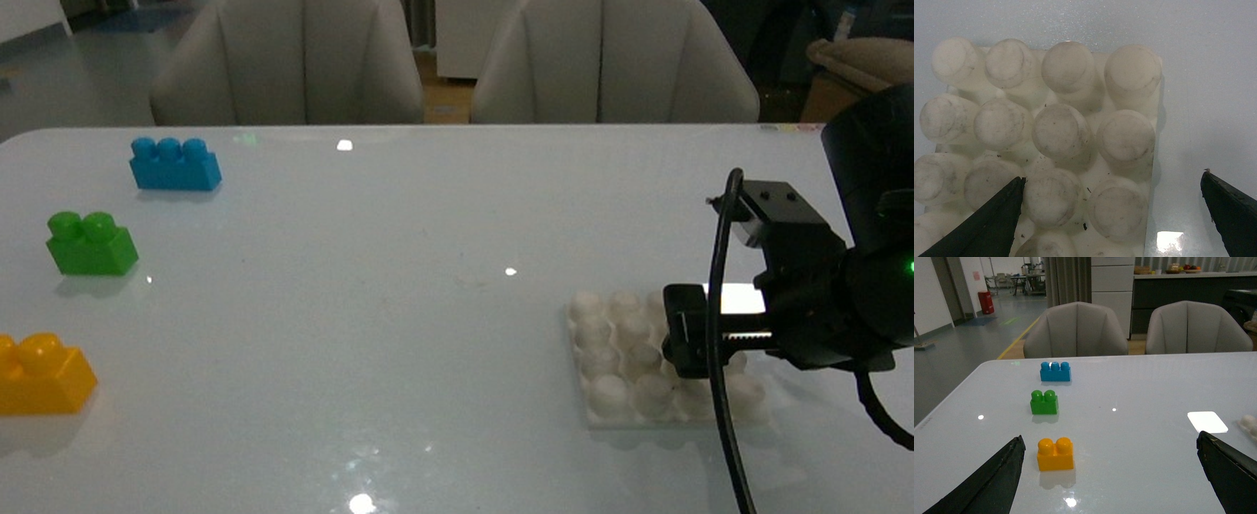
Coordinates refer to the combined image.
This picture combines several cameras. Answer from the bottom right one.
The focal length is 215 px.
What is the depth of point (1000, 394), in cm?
64.9
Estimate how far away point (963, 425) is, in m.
0.530
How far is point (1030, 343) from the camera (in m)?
0.958
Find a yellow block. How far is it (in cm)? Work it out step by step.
Location: (1055, 454)
Edges: (1037, 455), (1073, 453)
Size in the image = √((1073 − 1037)² + (455 − 453)²) = 36 px
True size ≈ 6.2 cm
Distance from the camera = focal length × true size / size in the image = 215 × 6.2 / 36 = 37.0 cm
